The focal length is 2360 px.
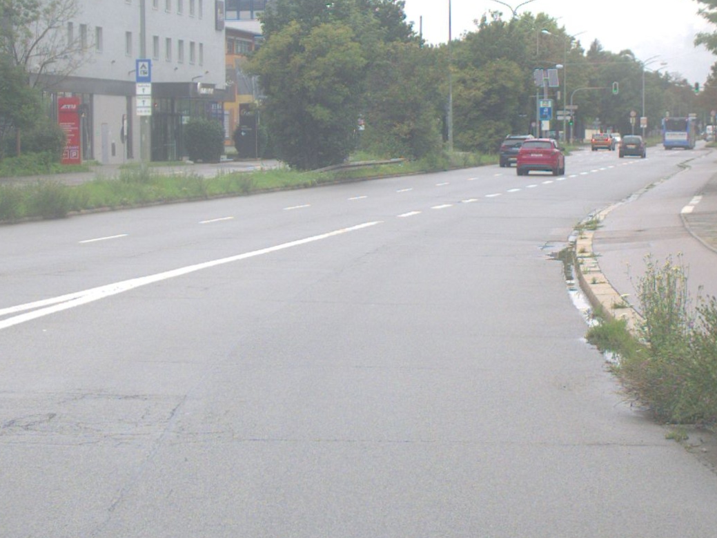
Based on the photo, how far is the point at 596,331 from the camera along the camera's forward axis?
2172cm

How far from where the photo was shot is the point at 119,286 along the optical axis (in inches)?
1064

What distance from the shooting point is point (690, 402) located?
14842mm

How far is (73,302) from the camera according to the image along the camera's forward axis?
79.9 ft

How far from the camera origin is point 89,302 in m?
24.5

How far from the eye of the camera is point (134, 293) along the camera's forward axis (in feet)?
85.1

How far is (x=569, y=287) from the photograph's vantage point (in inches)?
1108

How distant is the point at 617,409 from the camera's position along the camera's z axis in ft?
50.5
